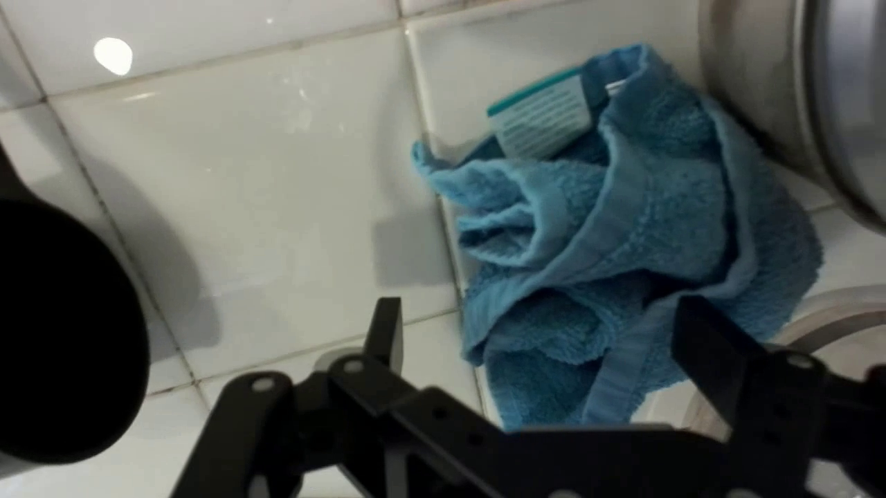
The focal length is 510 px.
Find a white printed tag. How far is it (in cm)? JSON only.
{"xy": [544, 114], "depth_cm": 17.5}
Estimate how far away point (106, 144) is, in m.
0.162
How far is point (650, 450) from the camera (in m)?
0.091
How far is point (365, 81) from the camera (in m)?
0.169
